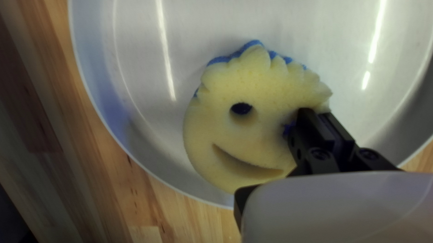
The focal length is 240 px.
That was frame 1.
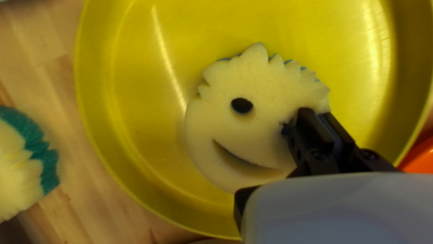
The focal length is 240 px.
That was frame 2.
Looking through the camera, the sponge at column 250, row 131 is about 164 millimeters away.
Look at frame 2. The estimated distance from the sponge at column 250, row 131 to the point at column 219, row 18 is 86 millimeters.
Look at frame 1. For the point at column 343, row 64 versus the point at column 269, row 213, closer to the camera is the point at column 269, row 213.
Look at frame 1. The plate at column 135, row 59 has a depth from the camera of 174 millimeters.
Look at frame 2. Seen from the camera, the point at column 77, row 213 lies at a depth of 250 millimeters.
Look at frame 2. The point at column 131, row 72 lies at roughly 195 millimeters from the camera.
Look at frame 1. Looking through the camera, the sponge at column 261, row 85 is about 143 millimeters away.
